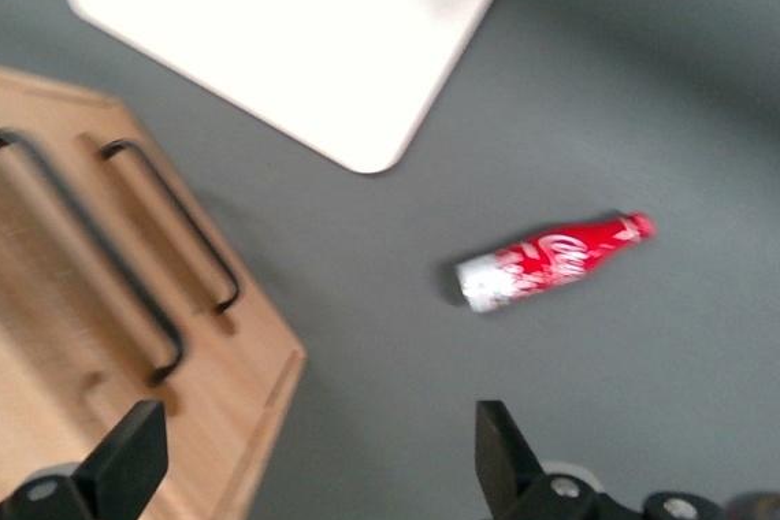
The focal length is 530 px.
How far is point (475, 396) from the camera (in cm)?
58.5
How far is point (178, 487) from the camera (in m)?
0.275
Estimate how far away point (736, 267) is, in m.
0.547
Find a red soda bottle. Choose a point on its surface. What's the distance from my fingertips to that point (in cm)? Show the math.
Where the fingertips would meet: pixel (315, 410), depth ≈ 15.5 cm
Red soda bottle: pixel (553, 259), depth ≈ 51.5 cm
Forward = object depth - fingertip depth = 51.5 - 15.5 = 36.0 cm
Right of the fingertips ≈ 21.0 cm
Down from the fingertips ≈ -2.4 cm
Total distance = √(forward² + right² + down²) = √(36.0² + 21.0² + (-2.4)²) = 41.7 cm
